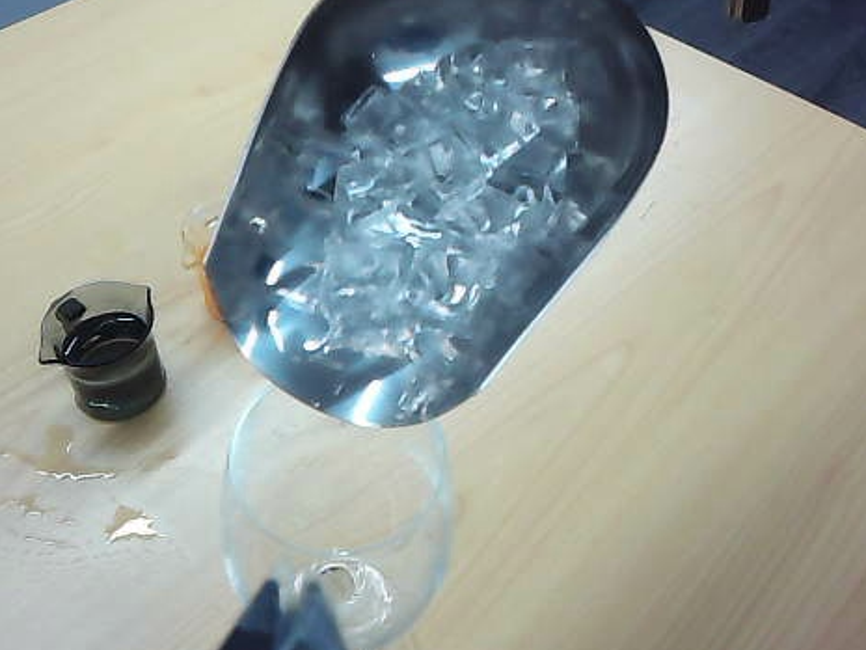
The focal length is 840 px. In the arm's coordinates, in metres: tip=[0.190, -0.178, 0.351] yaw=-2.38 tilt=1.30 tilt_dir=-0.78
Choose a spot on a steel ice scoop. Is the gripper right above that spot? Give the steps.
Steel ice scoop: at (451, 185)
Where the gripper would land: below the picture
Offset right in the picture: about 0.028 m
Offset up in the picture: about 0.170 m
Picture right, in the arm's axes = (cos(yaw), sin(yaw)) = (cos(-2.38), sin(-2.38)) = (-0.724, -0.690)
Picture up, in the arm's axes = (-sin(yaw), cos(yaw)) = (0.690, -0.724)
Move = offset right * picture right + offset up * picture up = 0.028 * (-0.724, -0.690) + 0.170 * (0.690, -0.724) = (0.097, -0.142) m
Target = tip + move = (0.190, -0.178) + (0.097, -0.142) = (0.287, -0.320) m
Length of the move = sqrt(0.097^2 + (-0.142)^2) = 0.172 m
Lined up (within 0.02 m)? 0.172 >= 0.02, so no
